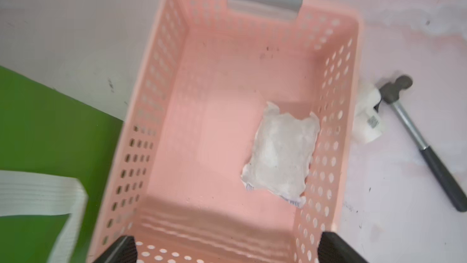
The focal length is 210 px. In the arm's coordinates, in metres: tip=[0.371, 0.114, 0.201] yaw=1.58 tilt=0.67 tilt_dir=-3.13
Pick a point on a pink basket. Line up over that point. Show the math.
Pink basket: at (226, 59)
Where the gripper would land: (226, 197)
Offset right in the image ≈ -0.001 m
Offset up in the image ≈ 0.174 m
Image right, in the arm's axes = (cos(yaw), sin(yaw)) = (cos(1.58), sin(1.58)) = (-0.009, 1.000)
Image up, in the arm's axes = (-sin(yaw), cos(yaw)) = (-1.000, -0.009)
Move = offset right · image right + offset up · image up = -0.001 · (-0.009, 1.000) + 0.174 · (-1.000, -0.009) = (-0.174, -0.003) m
New position = tip + move = (0.371, 0.114) + (-0.174, -0.003) = (0.197, 0.111) m
Distance to move = √((-0.174)² + (-0.003)²) = 0.174 m
Lined up before moving (within 0.02 m)? 0.174 ≥ 0.02, so no
